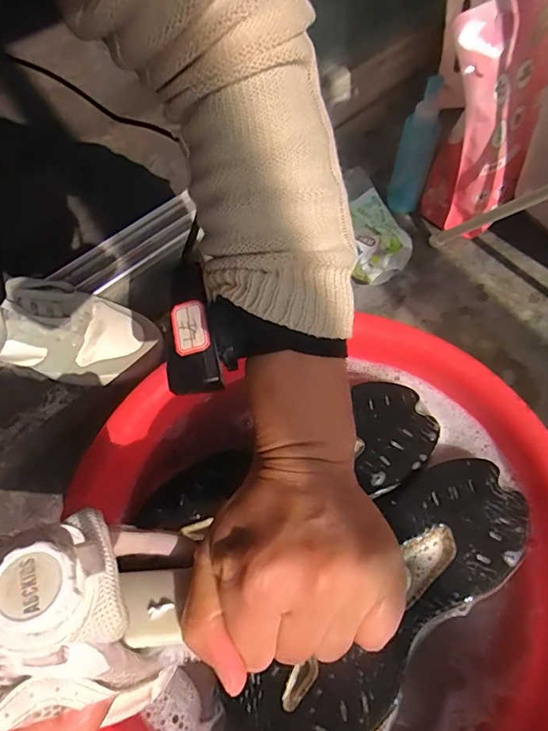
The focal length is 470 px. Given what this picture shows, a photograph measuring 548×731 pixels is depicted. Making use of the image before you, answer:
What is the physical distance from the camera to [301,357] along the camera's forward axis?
8.92 inches

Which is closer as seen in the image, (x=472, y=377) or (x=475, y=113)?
(x=472, y=377)

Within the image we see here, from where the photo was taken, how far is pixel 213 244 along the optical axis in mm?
230

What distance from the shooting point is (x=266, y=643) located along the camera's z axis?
7.61 inches

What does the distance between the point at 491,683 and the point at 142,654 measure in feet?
0.766

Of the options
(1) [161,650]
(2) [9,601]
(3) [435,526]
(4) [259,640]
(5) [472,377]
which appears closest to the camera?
(2) [9,601]

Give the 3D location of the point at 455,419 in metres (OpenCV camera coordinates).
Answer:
(0.155, 0.046, 0.395)

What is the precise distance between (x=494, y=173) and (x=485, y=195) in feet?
0.099

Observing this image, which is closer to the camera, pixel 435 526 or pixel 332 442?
pixel 332 442

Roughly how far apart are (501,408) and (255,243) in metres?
0.262

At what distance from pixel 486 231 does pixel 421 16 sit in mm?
272

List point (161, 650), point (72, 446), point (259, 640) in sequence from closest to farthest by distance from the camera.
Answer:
point (259, 640)
point (161, 650)
point (72, 446)

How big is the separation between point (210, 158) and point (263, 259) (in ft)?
0.167

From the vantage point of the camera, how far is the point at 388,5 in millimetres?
611

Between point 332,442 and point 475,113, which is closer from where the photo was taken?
point 332,442

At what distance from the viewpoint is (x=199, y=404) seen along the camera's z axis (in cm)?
42.0

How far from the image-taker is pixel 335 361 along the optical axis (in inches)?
9.29

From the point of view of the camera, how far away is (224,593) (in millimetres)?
198

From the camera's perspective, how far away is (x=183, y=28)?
0.566 feet

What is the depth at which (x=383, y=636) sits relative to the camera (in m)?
0.201

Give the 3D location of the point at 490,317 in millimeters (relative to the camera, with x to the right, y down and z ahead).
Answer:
(257, -57, 545)

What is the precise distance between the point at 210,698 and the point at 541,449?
28.9 centimetres

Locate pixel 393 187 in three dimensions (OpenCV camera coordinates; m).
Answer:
(0.156, -0.233, 0.599)
